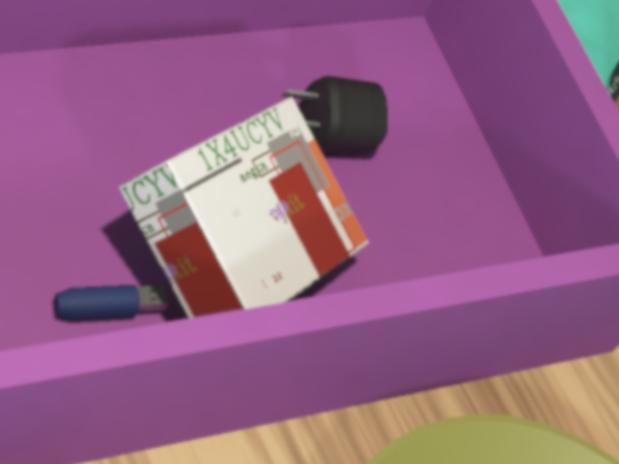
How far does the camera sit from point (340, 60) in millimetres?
715

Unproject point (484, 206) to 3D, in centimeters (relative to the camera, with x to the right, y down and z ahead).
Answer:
(7.7, -1.1, 69.3)

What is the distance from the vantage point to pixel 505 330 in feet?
1.986

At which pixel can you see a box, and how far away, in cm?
(246, 215), 57.9 cm

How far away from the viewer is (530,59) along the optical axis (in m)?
0.676

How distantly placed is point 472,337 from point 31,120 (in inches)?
7.92

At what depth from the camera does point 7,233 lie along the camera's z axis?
60.7cm

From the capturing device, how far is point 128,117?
658 mm

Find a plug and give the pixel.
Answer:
(345, 113)

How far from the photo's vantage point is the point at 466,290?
0.570 metres

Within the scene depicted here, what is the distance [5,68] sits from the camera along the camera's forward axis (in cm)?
65.1

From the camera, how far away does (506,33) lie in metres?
0.689

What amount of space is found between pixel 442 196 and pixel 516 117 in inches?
1.90

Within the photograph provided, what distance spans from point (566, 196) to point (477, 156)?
0.057 meters

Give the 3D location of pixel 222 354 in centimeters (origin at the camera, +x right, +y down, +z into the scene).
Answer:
(-3.0, 4.2, 52.8)
